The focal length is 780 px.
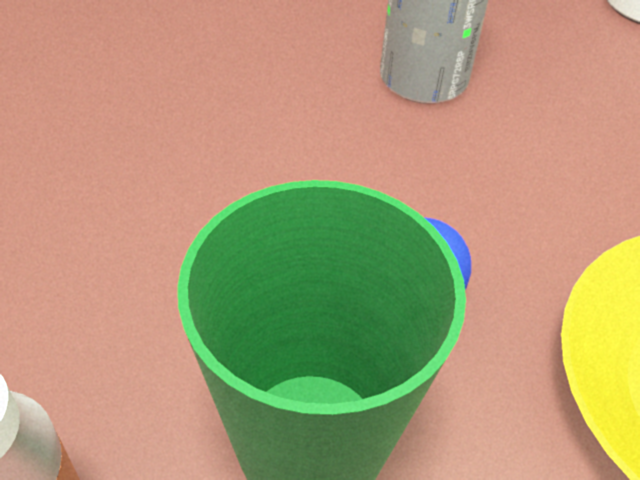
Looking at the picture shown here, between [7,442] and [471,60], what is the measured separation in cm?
31.7

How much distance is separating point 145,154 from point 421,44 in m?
0.158

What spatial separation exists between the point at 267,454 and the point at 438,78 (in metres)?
0.256

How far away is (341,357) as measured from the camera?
0.313 meters

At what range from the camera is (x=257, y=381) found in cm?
31.0

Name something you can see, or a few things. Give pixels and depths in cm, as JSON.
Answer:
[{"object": "cup", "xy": [319, 325], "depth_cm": 30.3}]

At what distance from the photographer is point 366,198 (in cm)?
25.5

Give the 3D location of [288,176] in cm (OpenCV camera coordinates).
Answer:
(-1.6, -3.3, 40.5)

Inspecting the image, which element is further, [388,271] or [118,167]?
[118,167]

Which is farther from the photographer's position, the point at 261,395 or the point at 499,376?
the point at 499,376

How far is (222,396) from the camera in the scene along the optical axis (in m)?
0.223

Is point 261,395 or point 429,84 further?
point 429,84

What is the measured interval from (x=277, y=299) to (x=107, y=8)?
29.2cm

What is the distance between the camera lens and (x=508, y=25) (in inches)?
19.67

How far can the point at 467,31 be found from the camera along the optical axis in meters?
0.409

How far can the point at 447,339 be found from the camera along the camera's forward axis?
219mm

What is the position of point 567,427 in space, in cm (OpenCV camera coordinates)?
(10.2, 7.7, 31.9)

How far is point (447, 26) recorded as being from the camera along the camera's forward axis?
15.83 inches
